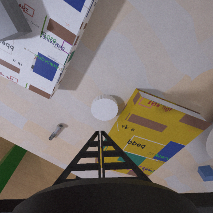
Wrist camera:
The book at [30, 50] has a depth from the camera of 5.0 inches.
Measured in 3D, the distance from the cube at [207, 173] to the book at [30, 50] is 16.3 inches.
The difference in camera distance, the surface at [38, 128] minus the cap at [104, 107], is 1.5 inches.
The depth of the cube at [207, 173] minus the depth of the block at [0, 18] comes out to 7.9 inches.
In terms of distance to the camera, between the surface at [59, 12] and the bolt at [59, 128] the larger belongs to the bolt at [59, 128].
In the comparison between the surface at [203, 186] and the surface at [209, 116], the closer to the camera is the surface at [209, 116].
The bolt at [59, 128] and the cap at [104, 107] sit about 3.8 inches from each other.
